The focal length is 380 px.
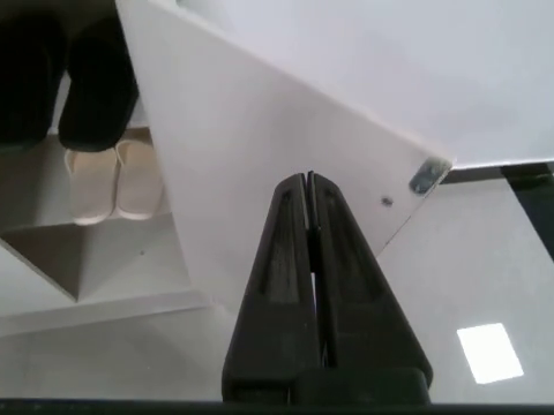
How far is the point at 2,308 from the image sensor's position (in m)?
0.765

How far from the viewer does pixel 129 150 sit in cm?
70.7

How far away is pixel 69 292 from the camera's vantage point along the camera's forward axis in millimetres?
817

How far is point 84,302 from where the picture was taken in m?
0.820

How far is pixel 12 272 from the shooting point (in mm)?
646

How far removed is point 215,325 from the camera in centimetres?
89.1

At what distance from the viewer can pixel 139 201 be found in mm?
677

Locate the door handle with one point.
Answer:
[428, 175]

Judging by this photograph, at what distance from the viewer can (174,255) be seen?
2.840 feet
